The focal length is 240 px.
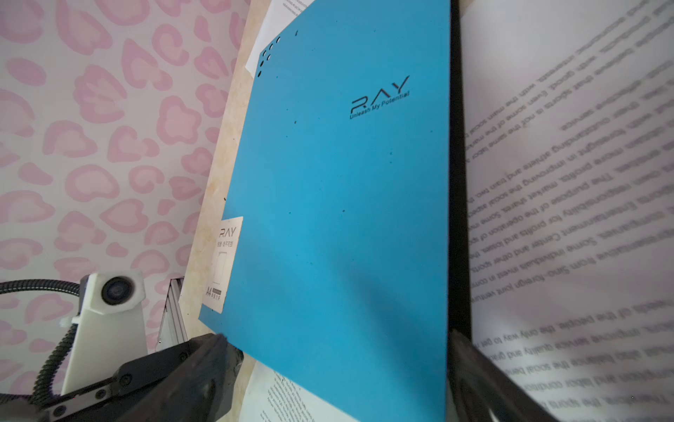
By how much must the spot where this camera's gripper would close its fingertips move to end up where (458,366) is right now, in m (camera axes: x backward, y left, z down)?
(0.010, -0.045, 0.001)

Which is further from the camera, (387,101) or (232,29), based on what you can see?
(232,29)

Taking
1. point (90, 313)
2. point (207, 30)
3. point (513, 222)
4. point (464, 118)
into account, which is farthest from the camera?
point (207, 30)

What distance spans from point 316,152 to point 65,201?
538 mm

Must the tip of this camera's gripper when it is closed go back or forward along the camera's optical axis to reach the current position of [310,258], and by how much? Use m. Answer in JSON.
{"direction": "forward", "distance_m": 0.056}

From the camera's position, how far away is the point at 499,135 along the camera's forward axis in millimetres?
125

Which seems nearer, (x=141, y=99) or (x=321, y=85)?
(x=321, y=85)

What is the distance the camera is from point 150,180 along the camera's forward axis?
1.611ft

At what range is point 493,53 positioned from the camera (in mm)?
132

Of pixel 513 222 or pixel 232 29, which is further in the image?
pixel 232 29

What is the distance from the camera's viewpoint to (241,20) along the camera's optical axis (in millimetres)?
486

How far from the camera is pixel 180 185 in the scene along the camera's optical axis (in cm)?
52.8

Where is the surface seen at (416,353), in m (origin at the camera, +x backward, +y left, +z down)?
(-0.099, -0.034, 0.055)

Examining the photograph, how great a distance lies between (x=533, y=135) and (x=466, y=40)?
71 mm

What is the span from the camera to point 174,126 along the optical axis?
48.4 centimetres

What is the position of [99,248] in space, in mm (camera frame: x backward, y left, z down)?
(-480, 480, 70)

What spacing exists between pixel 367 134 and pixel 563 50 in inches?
3.87

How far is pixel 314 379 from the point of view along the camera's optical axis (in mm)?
126

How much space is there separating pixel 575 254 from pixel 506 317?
0.04 meters

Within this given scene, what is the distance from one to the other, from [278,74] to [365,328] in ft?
0.77

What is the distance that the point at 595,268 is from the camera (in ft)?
0.32

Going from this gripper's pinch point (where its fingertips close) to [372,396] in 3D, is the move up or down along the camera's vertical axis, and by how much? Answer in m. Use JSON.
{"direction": "down", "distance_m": 0.027}

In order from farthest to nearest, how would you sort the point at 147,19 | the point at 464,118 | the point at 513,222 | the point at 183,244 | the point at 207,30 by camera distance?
1. the point at 183,244
2. the point at 207,30
3. the point at 147,19
4. the point at 464,118
5. the point at 513,222

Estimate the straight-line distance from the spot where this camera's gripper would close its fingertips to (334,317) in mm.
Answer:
34

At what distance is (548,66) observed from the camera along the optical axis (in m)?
0.11

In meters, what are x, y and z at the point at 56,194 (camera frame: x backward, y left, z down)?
(-0.417, 0.492, -0.028)

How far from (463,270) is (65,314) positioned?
0.74 metres
